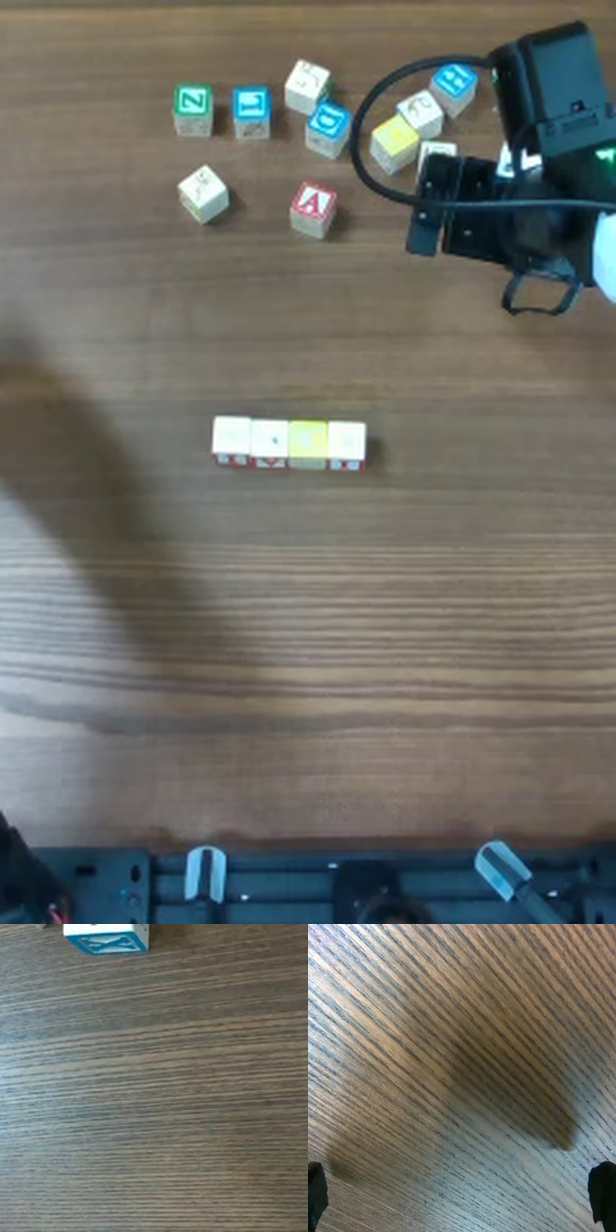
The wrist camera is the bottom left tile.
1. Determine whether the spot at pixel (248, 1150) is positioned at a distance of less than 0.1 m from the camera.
No.
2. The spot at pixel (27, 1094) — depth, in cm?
That's 21 cm.
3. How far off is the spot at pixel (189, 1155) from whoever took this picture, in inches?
Approximately 8 in.
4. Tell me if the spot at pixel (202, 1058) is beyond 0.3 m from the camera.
No.
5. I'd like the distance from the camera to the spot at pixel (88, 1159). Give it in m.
Estimated at 0.20 m.
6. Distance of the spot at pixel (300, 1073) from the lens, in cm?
Around 18 cm.
